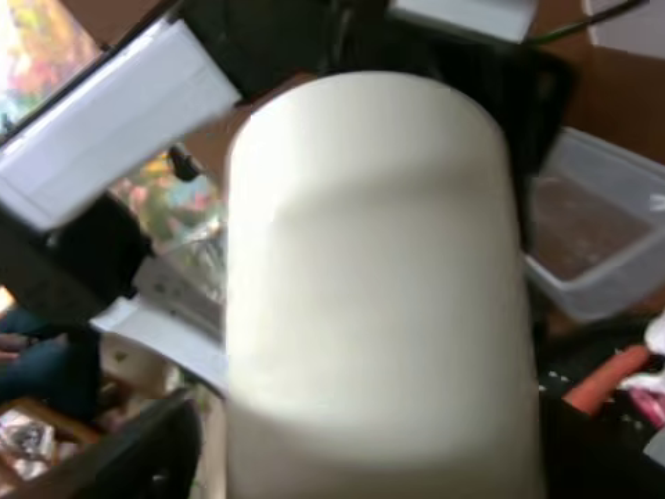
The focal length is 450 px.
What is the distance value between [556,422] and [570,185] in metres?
0.699

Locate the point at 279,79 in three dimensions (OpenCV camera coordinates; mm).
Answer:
(-27, -88, 234)

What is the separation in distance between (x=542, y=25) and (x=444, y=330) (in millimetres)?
1024

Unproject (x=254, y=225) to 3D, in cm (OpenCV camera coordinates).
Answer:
(-1.5, -0.5, 9.1)

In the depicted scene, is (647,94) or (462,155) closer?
(462,155)

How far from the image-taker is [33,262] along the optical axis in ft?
1.038

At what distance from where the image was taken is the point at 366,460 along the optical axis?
0.240ft

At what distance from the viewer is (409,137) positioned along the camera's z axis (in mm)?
89

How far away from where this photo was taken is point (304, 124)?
0.093m

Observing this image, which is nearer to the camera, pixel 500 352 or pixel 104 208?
pixel 500 352

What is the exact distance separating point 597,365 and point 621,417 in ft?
0.201

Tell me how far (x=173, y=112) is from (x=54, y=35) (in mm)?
2672

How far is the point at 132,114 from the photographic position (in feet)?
0.853

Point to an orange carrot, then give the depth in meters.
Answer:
(606, 377), 0.437 meters

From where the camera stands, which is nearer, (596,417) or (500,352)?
(500,352)

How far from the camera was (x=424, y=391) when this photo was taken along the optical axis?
75 mm

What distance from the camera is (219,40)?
0.747ft

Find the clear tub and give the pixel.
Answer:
(613,237)

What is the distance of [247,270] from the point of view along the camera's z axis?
90mm
